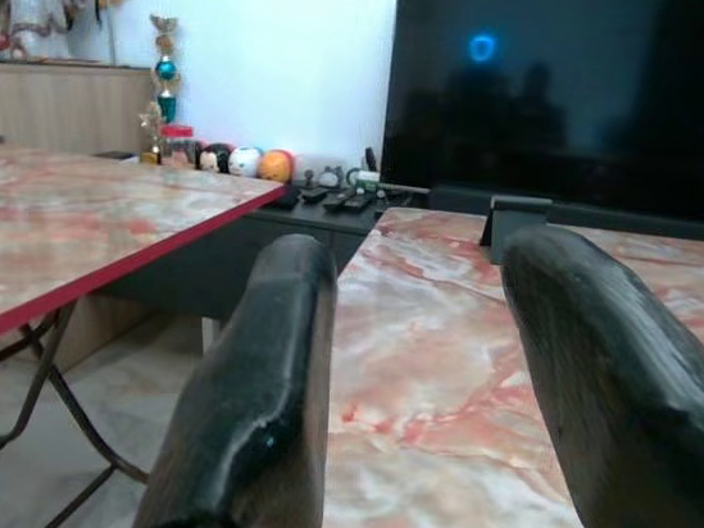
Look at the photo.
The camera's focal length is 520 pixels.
More than 300 mm between the camera and the spot at pixel (208, 205)? (yes/no)

yes

i need the depth for the spot at pixel (295, 246)
Answer in a sentence.

The spot at pixel (295, 246) sits about 89 mm away.

Between the spot at pixel (661, 347) and the spot at pixel (532, 447), which is nearer the lens? Answer in a sentence.

That would be the spot at pixel (661, 347).

